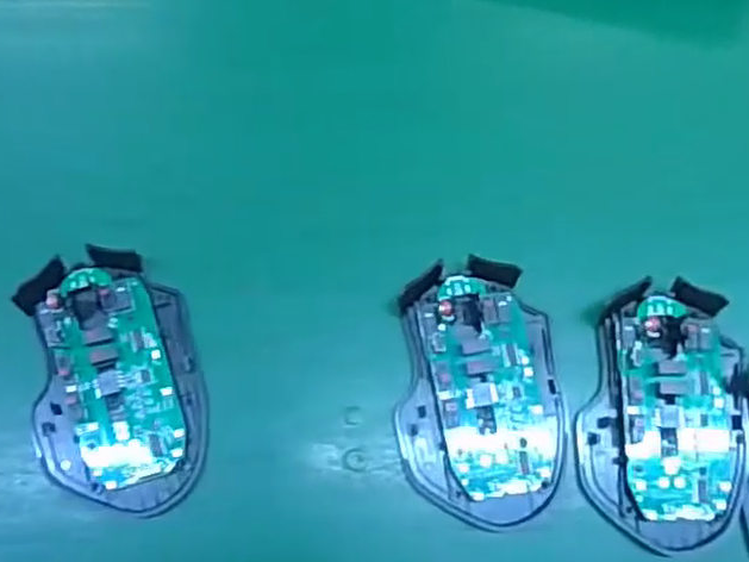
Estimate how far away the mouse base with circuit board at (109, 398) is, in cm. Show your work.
Opposite edges: (93, 246), (134, 514)
Real span: about 11.9 cm
Apparent span = sqrt((134 - 93)^2 + (514 - 246)^2) = 271 px
Focal length: about 760 px
Depth = focal length * real span / apparent span = 760 * 11.9 / 271 = 33.4 cm
